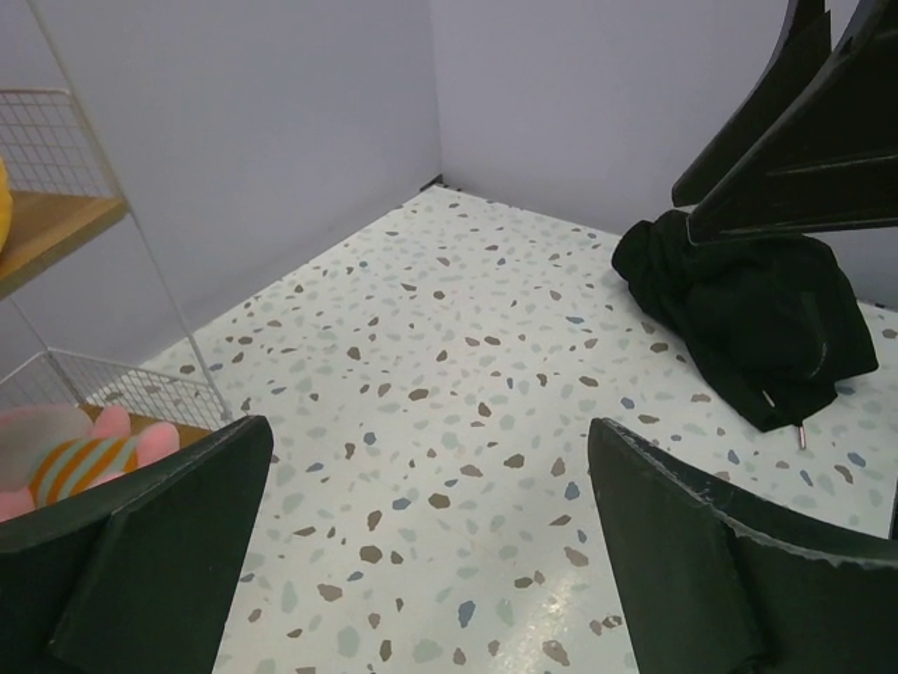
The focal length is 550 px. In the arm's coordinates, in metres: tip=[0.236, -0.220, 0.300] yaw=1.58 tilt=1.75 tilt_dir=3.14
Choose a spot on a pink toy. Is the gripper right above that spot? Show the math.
Pink toy: pixel (58, 455)
Spot straight below the gripper: below the picture
Gap right in the picture ≈ -0.314 m
Gap up in the picture ≈ 0.175 m
Picture right, in the arm's axes = (cos(yaw), sin(yaw)) = (cos(1.58), sin(1.58)) = (-0.009, 1.000)
Picture up, in the arm's axes = (-sin(yaw), cos(yaw)) = (-1.000, -0.009)
Move = gap right · picture right + gap up · picture up = -0.314 · (-0.009, 1.000) + 0.175 · (-1.000, -0.009) = (-0.172, -0.316) m
Goal = tip + move = (0.236, -0.220) + (-0.172, -0.316) = (0.064, -0.536) m
Distance to move = √((-0.172)² + (-0.316)²) = 0.360 m
Lined up (within 0.02 m)? 0.360 ≥ 0.02, so no
